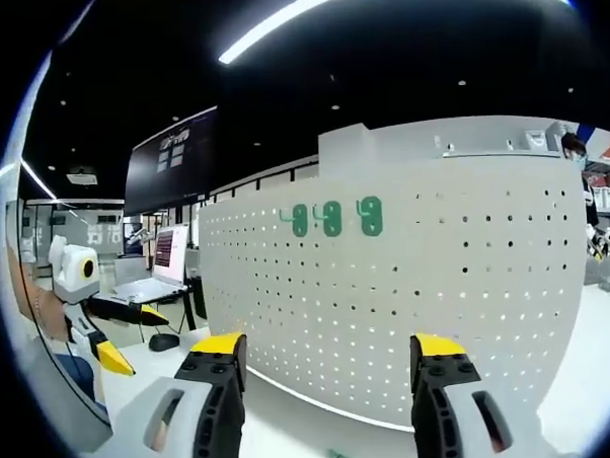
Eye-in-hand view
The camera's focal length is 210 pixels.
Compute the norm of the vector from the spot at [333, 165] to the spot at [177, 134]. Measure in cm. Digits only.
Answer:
248.0
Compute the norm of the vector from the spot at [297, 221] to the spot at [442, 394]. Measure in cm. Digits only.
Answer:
26.9
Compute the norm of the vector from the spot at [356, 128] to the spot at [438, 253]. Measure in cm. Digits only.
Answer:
302.7
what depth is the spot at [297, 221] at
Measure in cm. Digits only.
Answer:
29.9
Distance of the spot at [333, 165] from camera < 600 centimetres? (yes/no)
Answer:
Yes
